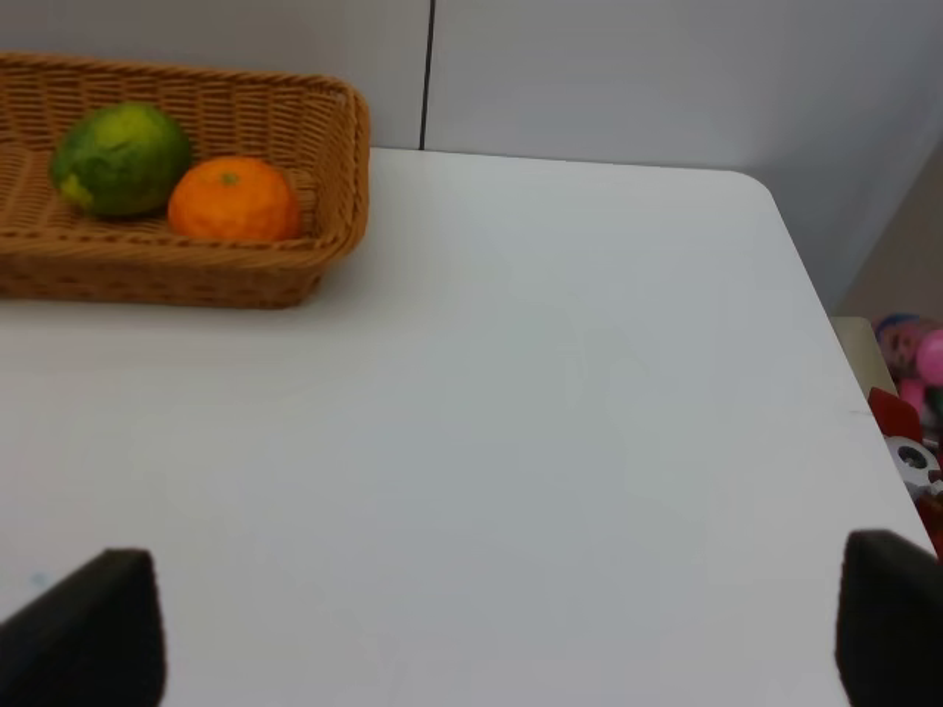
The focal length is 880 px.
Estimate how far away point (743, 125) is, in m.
0.703
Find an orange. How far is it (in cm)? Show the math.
Position in the image: (233, 201)
Edge pixels: (170, 200), (299, 200)
Size in pixels = 299 - 170 = 129 px
Real size: about 7.4 cm
Distance from the camera = focal length * real size / size in pixels = 880 * 7.4 / 129 = 50.5 cm
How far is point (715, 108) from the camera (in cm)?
69.1
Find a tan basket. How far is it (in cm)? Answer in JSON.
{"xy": [345, 177], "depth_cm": 56.0}
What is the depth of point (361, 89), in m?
0.658
